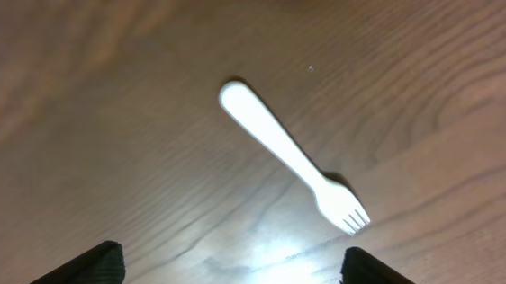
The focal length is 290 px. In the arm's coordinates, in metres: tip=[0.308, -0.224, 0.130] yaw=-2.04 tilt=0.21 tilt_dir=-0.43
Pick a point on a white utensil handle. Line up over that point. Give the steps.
White utensil handle: at (239, 102)
Where the gripper would land: (233, 165)
Gap right in the picture ≈ 0.005 m
Gap up in the picture ≈ 0.050 m
Picture right, in the arm's axes = (cos(yaw), sin(yaw)) = (cos(-2.04), sin(-2.04)) = (-0.452, -0.892)
Picture up, in the arm's axes = (-sin(yaw), cos(yaw)) = (0.892, -0.452)
Move = gap right × picture right + gap up × picture up = 0.005 × (-0.452, -0.892) + 0.050 × (0.892, -0.452) = (0.042, -0.027) m
New position = tip + move = (0.308, -0.224) + (0.042, -0.027) = (0.350, -0.251) m
Length of the move = √(0.042² + (-0.027)²) = 0.050 m
Lined up before moving (within 0.02 m)? 0.050 ≥ 0.02, so no
